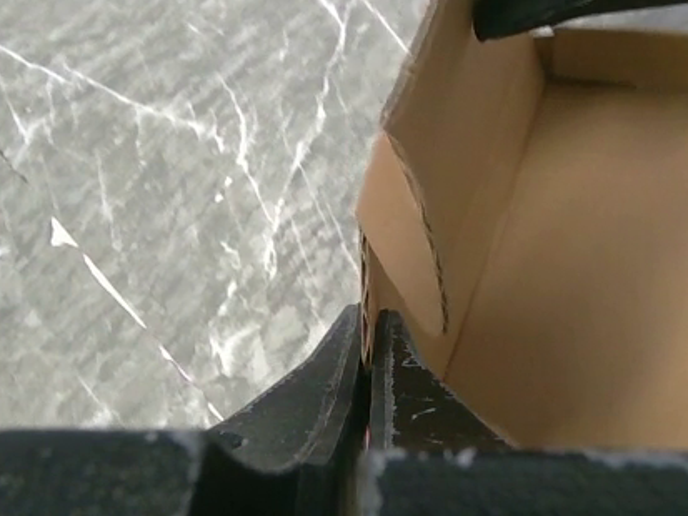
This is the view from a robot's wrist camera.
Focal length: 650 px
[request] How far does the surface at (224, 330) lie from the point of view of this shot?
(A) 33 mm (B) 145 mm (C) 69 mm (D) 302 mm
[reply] (D)
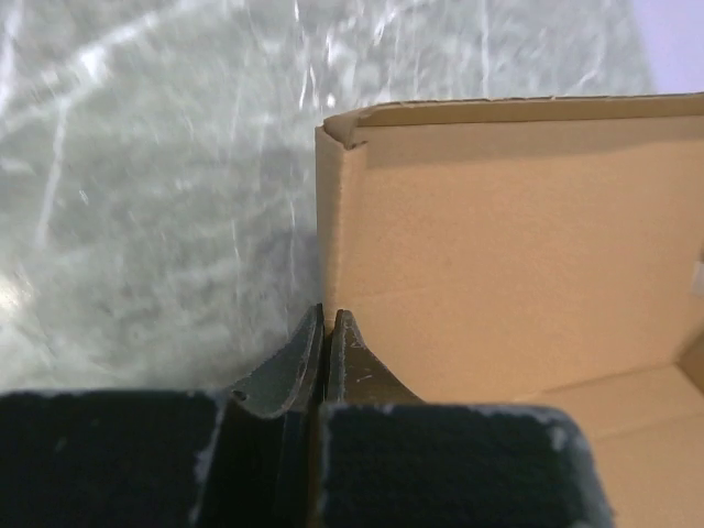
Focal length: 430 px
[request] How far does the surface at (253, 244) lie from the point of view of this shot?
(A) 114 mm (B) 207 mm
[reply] (B)
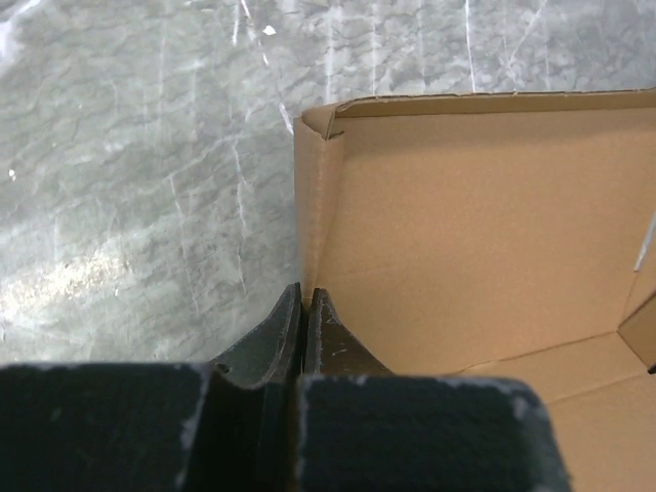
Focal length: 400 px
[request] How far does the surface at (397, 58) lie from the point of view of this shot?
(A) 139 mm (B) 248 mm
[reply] (B)
